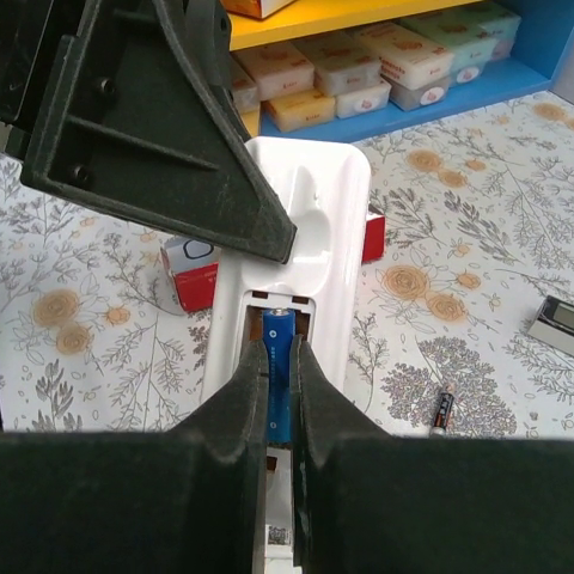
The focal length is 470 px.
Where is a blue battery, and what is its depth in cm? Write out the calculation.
Pixel: (279, 322)
Edge pixels: (278, 309), (278, 443)
Size in the image = 443 - 309 = 134 px
Physical size: about 4.0 cm
Distance = focal length * physical size / size in the image = 470 * 4.0 / 134 = 14.0 cm
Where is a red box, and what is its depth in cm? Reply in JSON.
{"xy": [194, 284], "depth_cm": 37.1}
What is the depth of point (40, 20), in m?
0.15
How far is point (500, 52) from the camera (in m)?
0.62
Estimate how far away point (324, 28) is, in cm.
43.3
